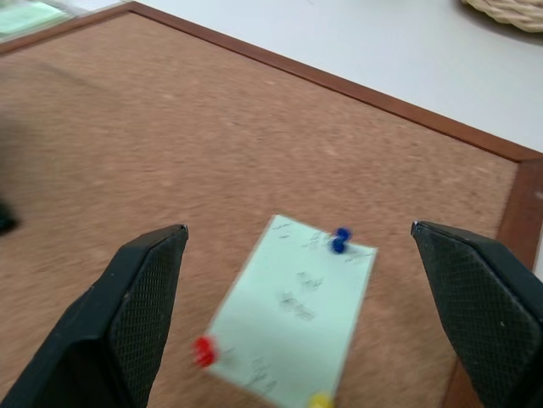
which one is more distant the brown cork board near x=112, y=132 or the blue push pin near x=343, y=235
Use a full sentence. Measured from the camera, the farther of the brown cork board near x=112, y=132 and the blue push pin near x=343, y=235 is the brown cork board.
